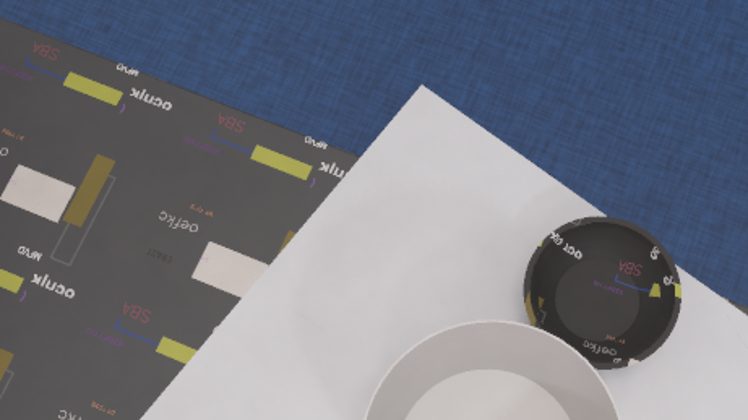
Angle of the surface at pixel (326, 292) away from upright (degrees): 90
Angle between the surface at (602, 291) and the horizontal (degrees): 0
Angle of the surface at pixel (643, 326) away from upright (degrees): 48
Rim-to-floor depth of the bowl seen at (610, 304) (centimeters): 2.6
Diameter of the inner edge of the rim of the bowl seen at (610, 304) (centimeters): 10.0
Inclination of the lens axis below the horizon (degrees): 71
